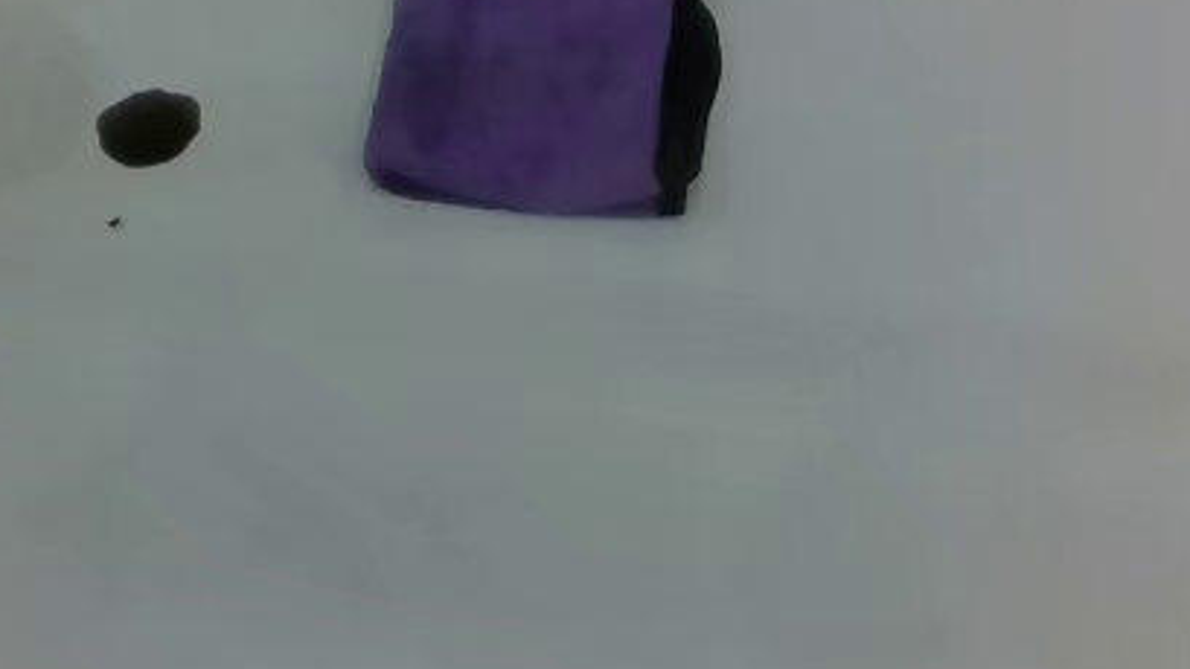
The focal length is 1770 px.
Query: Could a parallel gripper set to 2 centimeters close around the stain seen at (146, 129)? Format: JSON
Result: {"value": false}
